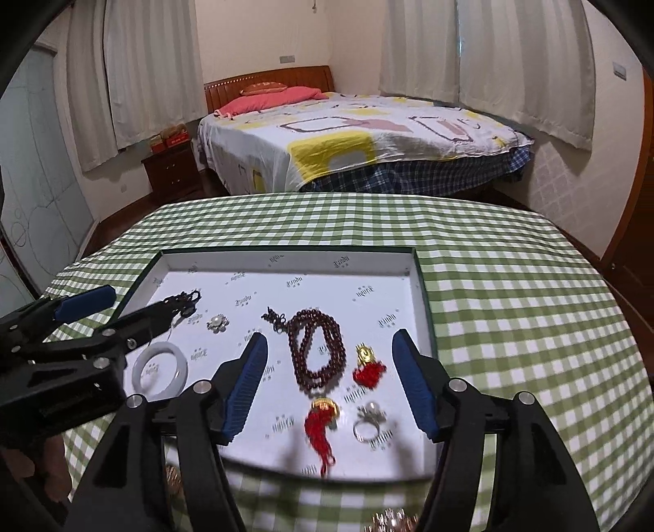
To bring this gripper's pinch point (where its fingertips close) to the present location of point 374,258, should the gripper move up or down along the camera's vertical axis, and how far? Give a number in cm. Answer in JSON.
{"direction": "up", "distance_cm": 5.2}

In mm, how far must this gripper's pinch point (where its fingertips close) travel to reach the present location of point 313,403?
72

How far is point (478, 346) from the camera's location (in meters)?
0.191

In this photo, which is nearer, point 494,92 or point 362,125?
point 362,125

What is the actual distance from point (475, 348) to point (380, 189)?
0.489 metres

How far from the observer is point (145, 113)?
1387 mm

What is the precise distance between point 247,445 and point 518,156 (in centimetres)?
147.8

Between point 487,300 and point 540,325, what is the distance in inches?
2.87

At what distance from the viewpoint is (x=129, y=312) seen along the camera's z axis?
230 mm

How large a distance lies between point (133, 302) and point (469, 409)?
33.7 centimetres

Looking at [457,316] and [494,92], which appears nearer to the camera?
[457,316]

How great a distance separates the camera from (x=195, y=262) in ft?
0.960

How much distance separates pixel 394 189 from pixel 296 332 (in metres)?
0.520

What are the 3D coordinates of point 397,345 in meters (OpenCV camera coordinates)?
(0.032, 0.034, 0.113)

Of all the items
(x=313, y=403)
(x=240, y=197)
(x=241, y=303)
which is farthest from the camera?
(x=240, y=197)

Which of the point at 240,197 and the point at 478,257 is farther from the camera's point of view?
the point at 240,197

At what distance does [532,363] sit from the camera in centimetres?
16.6

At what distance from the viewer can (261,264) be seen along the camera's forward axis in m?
0.282

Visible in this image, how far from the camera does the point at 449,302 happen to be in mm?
234

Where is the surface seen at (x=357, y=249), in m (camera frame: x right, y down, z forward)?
(0.028, -0.025, 0.256)

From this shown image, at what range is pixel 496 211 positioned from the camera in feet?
1.303

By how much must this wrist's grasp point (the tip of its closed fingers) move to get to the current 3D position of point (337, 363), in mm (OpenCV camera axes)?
(5, 35, 61)

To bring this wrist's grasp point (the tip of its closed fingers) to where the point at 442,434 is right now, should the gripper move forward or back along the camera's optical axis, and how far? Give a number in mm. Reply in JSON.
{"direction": "back", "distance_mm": 69}

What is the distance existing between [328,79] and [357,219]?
2.729 metres

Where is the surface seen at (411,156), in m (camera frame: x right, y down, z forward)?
(0.228, -0.328, 0.623)

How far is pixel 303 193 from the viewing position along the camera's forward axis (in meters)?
0.488

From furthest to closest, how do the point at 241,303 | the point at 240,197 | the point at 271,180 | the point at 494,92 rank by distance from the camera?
the point at 494,92 > the point at 271,180 > the point at 240,197 > the point at 241,303
